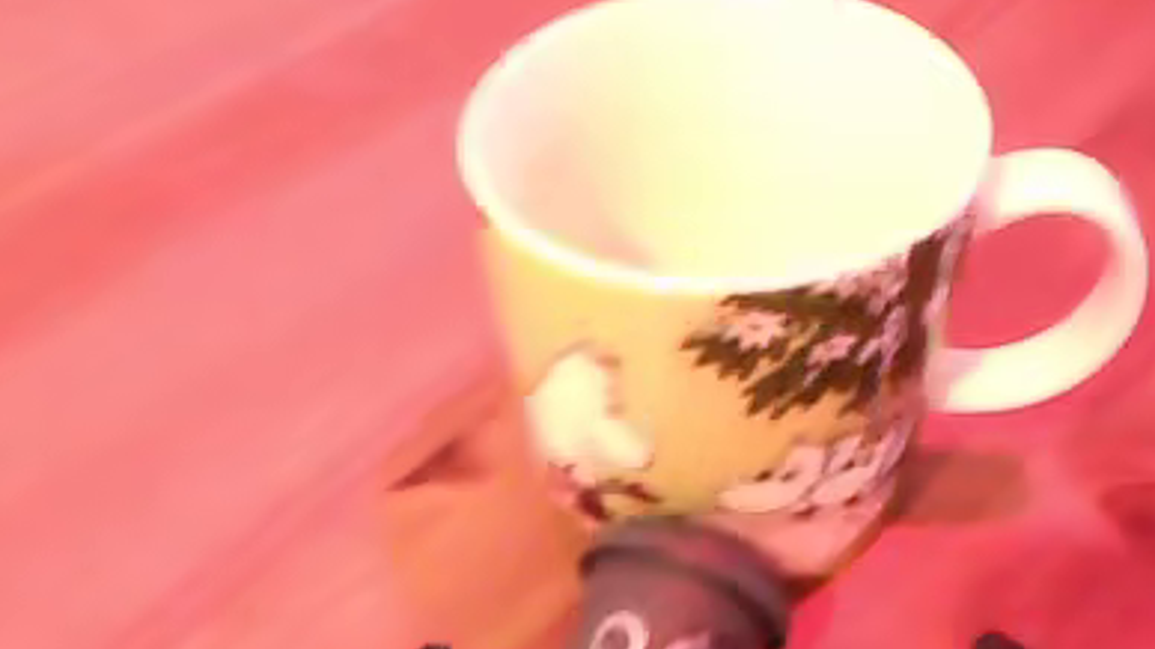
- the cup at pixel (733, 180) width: 9.3 cm
